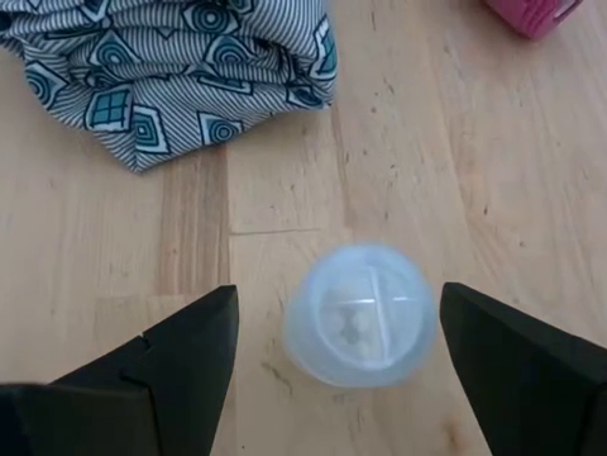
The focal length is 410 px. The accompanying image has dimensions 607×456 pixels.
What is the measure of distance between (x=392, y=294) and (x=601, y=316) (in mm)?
114

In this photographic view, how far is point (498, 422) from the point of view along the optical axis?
81 millimetres

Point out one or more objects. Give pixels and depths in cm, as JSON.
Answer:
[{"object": "small white bottle", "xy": [359, 314], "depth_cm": 9.0}]

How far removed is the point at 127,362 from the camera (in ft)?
0.21

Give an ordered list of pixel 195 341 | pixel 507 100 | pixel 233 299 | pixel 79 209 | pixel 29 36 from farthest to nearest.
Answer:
pixel 507 100
pixel 79 209
pixel 29 36
pixel 233 299
pixel 195 341

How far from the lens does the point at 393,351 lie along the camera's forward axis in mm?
88

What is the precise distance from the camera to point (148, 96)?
0.15 metres

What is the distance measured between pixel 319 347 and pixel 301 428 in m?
0.06

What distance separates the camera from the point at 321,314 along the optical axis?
0.290 feet

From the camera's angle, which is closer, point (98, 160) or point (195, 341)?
point (195, 341)

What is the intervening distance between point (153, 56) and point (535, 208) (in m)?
0.16

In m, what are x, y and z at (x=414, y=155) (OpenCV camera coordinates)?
(0.046, -0.030, 0.170)

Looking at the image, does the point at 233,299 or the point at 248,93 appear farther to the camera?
the point at 248,93

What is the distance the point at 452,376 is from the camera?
14.3cm

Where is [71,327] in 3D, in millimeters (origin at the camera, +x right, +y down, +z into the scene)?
(-79, 34, 137)

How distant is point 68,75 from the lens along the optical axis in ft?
0.47

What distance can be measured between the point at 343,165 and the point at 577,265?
100mm

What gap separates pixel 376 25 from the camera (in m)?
0.19
